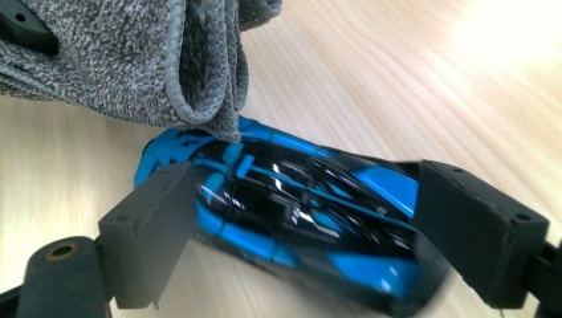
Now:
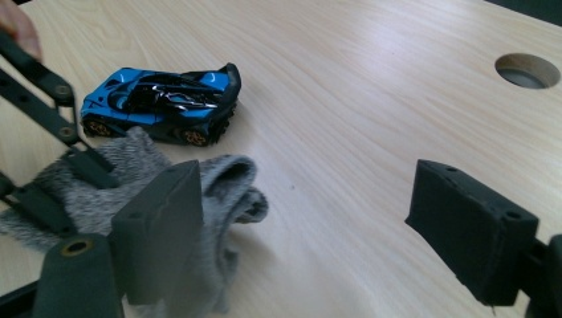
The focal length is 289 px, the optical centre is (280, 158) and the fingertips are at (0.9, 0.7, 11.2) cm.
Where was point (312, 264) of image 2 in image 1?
out of view
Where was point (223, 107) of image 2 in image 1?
[424, 286]
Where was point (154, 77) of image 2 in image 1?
[279, 154]
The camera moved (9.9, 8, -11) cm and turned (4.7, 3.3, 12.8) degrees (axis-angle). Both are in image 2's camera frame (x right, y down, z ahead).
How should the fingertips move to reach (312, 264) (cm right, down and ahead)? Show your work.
Same point in image 1: out of view, so can't triangulate
Estimated depth ~ 17.7 cm
Right of the camera = (x - centre x) * depth / focal length = (312 - 280) * 17.7 / 289 = 2.0 cm
Down from the camera = (y - centre y) * depth / focal length = (264 - 158) * 17.7 / 289 = 6.5 cm
Offset = (right, down, depth) - fingertips = (2.0, 6.5, 17.7) - (0.9, 0.7, 11.2) = (1.1, 5.8, 6.5) cm
Between the fingers? no
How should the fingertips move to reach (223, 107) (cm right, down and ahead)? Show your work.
Same point in image 1: (424, 286)
Lens distortion: small
Corrected for the turn = (424, 286) rotated by (-4.7, -3.3, -12.8) degrees = (436, 277)
Disparity in x = 436 - 223 = 213 px
Pixels from centre = 436 - 280 = 156 px
Depth = (focal length * move right - pixels from centre * move ahead) / disparity = (289 * 9.9 - 156 * (-11)) / 213 = (2861.1 - (-1716)) / 213 = 4577.1 / 213 = 21.5 cm
Right of the camera = (x - centre x) * depth / focal length = (223 - 280) * 21.5 / 289 = -4.2 cm
Down from the camera = (y - centre y) * depth / focal length = (107 - 158) * 21.5 / 289 = -3.8 cm
Offset = (right, down, depth) - fingertips = (-4.2, -3.8, 21.5) - (0.9, 0.7, 11.2) = (-5.1, -4.5, 10.3) cm
Between the fingers? no
